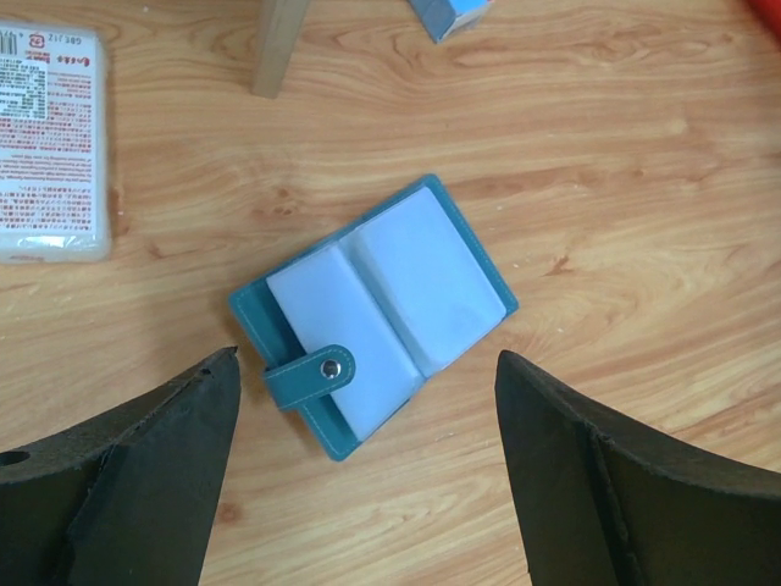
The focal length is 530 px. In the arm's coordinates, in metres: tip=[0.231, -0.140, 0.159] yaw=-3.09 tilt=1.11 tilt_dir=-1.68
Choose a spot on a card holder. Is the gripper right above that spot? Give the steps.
Card holder: pixel (306, 375)
Where the gripper would land: (293, 377)
Offset right in the image: about 0.006 m
Offset up in the image: about 0.001 m
Image right, in the arm's axes = (cos(yaw), sin(yaw)) = (cos(-3.09), sin(-3.09)) = (-0.999, -0.052)
Image up, in the arm's axes = (-sin(yaw), cos(yaw)) = (0.052, -0.999)
Move = offset right * image right + offset up * image up = 0.006 * (-0.999, -0.052) + 0.001 * (0.052, -0.999) = (-0.006, -0.001) m
Goal = tip + move = (0.231, -0.140) + (-0.006, -0.001) = (0.225, -0.141) m
Distance to move = sqrt((-0.006)^2 + (-0.001)^2) = 0.006 m
Lined up (within 0.02 m)? 0.006 < 0.02, so yes
